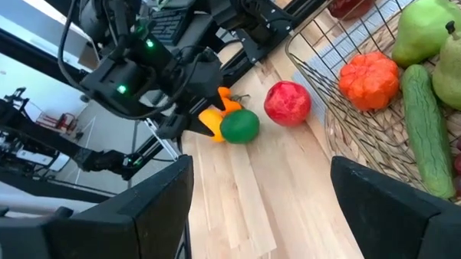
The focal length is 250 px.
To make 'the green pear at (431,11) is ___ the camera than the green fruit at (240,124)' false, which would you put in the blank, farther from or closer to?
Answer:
farther from
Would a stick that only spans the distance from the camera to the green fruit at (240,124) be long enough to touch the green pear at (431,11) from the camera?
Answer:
yes
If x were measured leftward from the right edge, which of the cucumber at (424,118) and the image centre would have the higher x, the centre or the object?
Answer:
the centre
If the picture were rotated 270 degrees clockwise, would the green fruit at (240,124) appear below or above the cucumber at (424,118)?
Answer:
below
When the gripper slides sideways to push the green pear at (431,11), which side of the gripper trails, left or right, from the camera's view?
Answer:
left
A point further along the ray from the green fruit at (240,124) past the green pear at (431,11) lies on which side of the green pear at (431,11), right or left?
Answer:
right
